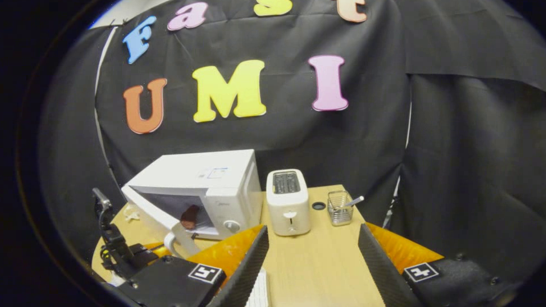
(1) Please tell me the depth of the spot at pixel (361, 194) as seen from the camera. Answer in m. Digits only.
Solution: 0.933
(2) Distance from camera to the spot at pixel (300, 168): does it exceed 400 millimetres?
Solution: yes
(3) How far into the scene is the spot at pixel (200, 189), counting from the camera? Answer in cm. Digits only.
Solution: 43.6
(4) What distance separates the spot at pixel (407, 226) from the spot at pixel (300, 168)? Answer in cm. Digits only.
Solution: 80.0
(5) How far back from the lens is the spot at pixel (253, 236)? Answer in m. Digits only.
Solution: 0.125
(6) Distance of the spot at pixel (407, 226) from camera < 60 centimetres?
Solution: no
